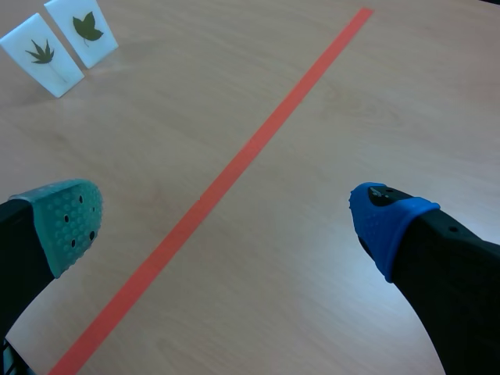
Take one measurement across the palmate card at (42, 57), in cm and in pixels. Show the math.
Physical size ~ 5.6 cm
Endpoints: (26, 71), (61, 43)
Size in the image = sqrt((61 - 26)**2 + (71 - 43)**2) = 45 px
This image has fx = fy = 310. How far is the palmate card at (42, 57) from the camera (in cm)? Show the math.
Depth = focal length * physical size / size in the image = 310 * 5.6 / 45 = 38.6 cm
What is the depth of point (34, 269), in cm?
8.4
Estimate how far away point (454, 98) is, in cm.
36.8
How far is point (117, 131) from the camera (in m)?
0.390
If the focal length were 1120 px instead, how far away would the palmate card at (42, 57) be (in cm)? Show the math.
Depth = focal length * physical size / size in the image = 1120 * 5.6 / 45 = 139.4 cm
